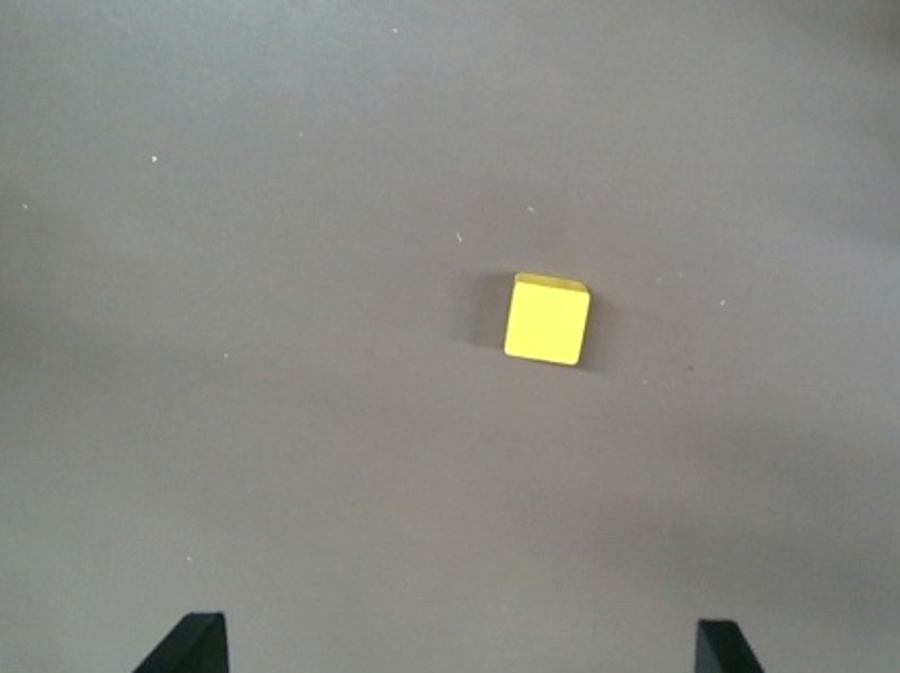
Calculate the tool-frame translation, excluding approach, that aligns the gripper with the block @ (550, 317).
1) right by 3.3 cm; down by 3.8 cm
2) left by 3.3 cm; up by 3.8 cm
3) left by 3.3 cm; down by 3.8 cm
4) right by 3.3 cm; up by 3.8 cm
4
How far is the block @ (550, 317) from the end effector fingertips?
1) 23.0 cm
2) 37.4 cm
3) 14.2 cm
2
